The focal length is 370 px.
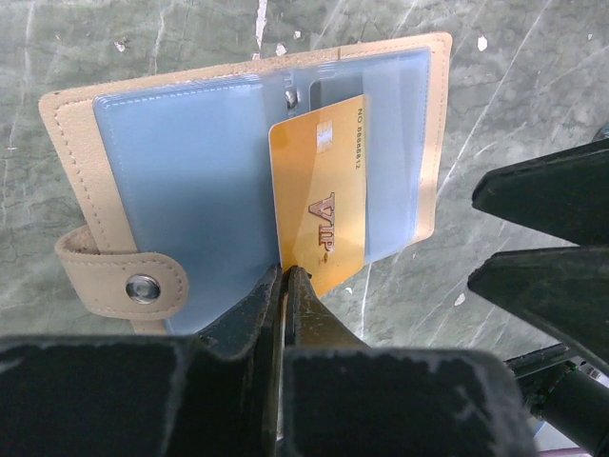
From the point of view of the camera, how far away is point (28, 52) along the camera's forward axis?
0.336 ft

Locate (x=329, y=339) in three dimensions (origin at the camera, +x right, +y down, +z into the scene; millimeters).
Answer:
(6, 23, 79)

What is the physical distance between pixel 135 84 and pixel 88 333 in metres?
0.09

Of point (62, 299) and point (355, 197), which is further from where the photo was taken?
point (355, 197)

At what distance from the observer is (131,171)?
0.12m

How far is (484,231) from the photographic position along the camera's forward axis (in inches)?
9.54

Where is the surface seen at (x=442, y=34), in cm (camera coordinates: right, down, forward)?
(6.3, -8.8, 16.6)

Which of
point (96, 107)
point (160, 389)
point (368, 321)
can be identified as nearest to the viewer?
point (160, 389)

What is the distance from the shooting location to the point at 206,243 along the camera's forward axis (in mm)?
140

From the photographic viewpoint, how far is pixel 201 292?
0.481 ft

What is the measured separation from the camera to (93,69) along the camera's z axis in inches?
4.37

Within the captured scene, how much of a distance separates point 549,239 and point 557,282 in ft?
0.79

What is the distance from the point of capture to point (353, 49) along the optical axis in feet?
0.49

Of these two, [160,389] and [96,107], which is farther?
[96,107]

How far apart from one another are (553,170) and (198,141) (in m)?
0.12

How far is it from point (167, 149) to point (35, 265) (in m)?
0.06

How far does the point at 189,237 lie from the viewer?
0.445 feet

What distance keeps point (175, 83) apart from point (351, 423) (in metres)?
0.12

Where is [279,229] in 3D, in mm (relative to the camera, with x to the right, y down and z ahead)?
(-9, 0, 137)

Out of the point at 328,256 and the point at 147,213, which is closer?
the point at 147,213

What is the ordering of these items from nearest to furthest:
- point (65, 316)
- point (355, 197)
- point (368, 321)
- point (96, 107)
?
point (96, 107) → point (65, 316) → point (355, 197) → point (368, 321)

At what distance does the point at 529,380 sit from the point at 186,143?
386mm

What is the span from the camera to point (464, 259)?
0.793 feet
